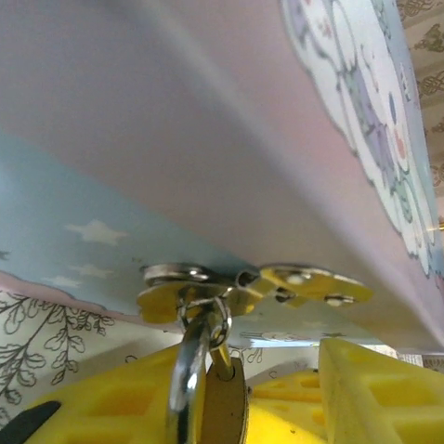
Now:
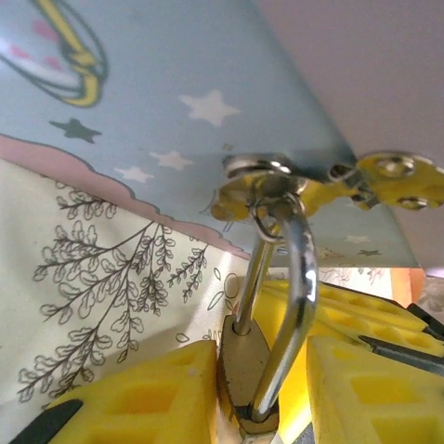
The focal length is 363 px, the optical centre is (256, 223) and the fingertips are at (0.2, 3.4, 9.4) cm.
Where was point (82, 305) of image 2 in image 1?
[8, 320]
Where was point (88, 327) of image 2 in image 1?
[16, 344]
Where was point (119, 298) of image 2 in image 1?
[54, 315]
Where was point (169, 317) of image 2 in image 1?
[118, 336]
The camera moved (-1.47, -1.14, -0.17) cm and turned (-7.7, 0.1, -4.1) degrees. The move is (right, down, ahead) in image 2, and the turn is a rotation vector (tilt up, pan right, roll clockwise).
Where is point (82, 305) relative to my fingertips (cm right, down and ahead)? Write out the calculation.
Match in image 1: (8, 320)
Lens distortion: small
With the camera's turn undone = (8, 320) rotated by (7.7, -0.1, 4.1) degrees = (8, 252)
Shift in x = 8 - 82 = -74 px
Pixels from centre = 8 - 256 = -248 px
Depth = (focal length · move right - pixels from centre · move ahead) / shift = (363 · (-1.47) - (-248) · (-0.17)) / (-74) = (-533.61 - 42.16) / (-74) = -575.77 / (-74) = 7.8 cm
Right of the camera = (x - centre x) · depth / focal length = (82 - 256) · 7.8 / 363 = -3.7 cm
Down from the camera = (y - centre y) · depth / focal length = (305 - 223) · 7.8 / 363 = 1.8 cm
From the fingertips = (right, down, depth) - fingertips = (-3.7, 1.8, 7.8) - (0.2, 3.4, 9.4) = (-3.9, -1.6, -1.6) cm
Is that point where the fingertips would close? no
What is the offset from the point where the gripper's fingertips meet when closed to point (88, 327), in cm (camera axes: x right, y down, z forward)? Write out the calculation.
Match in image 1: (16, 344)
Lens distortion: small
With the camera's turn undone = (16, 344) rotated by (7.7, -0.1, 4.1) degrees = (17, 275)
Shift in x = 17 - 88 = -71 px
Pixels from centre = 17 - 256 = -239 px
Depth = (focal length · move right - pixels from centre · move ahead) / shift = (363 · (-1.47) - (-239) · (-0.17)) / (-71) = (-533.61 - 40.63) / (-71) = -574.24 / (-71) = 8.1 cm
Right of the camera = (x - centre x) · depth / focal length = (88 - 256) · 8.1 / 363 = -3.7 cm
Down from the camera = (y - centre y) · depth / focal length = (327 - 223) · 8.1 / 363 = 2.3 cm
From the fingertips = (right, down, depth) - fingertips = (-3.7, 2.3, 8.1) - (0.2, 3.4, 9.4) = (-3.9, -1.1, -1.3) cm
Is that point where the fingertips would close? maybe
